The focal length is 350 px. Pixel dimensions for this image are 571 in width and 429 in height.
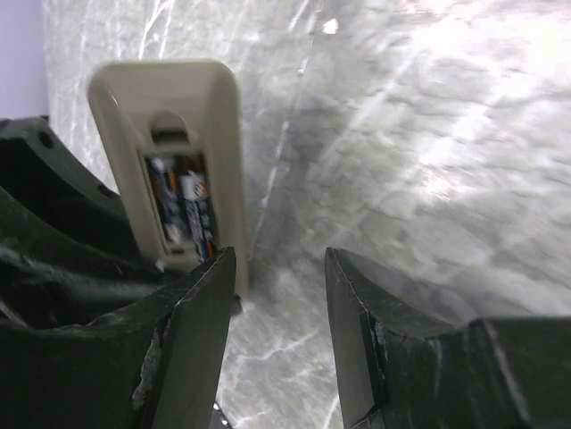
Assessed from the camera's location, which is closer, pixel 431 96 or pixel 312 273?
pixel 431 96

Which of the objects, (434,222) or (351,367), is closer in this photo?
(351,367)

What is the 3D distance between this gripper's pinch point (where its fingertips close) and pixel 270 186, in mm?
41

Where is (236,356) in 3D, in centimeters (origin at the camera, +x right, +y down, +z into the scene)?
(-3.6, 9.3, 22.6)

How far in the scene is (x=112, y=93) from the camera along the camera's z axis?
0.360ft

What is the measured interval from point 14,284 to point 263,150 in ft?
0.371

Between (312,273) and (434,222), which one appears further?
(312,273)

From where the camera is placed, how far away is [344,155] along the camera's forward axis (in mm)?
139

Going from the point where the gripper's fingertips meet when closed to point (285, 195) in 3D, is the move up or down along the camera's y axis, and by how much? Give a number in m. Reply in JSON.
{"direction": "up", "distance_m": 0.027}

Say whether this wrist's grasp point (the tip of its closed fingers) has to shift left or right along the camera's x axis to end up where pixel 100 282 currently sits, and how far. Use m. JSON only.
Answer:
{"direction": "left", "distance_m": 0.069}

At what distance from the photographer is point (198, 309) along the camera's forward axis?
0.308 ft

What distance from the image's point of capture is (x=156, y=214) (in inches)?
5.52

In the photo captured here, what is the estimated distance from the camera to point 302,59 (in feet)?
0.483

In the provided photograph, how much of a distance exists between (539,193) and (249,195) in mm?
131

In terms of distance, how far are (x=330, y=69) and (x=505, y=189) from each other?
0.077 meters

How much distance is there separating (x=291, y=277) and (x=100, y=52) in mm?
297

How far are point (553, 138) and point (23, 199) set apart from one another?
186 mm

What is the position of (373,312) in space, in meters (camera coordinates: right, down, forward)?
(0.018, 0.023, 0.080)

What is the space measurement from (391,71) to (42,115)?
640mm

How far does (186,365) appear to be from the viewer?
0.276 feet

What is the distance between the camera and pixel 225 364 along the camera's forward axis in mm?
239

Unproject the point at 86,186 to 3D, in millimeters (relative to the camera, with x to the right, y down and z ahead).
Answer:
(-93, -12, 157)

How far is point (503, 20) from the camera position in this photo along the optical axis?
0.307 feet

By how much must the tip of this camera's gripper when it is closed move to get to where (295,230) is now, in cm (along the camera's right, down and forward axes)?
(0.7, -1.0, 1.7)

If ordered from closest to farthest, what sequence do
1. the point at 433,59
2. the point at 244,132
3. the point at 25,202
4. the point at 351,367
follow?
the point at 351,367, the point at 433,59, the point at 25,202, the point at 244,132

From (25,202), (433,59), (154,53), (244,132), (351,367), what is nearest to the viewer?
(351,367)

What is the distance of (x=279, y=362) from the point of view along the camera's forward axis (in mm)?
192
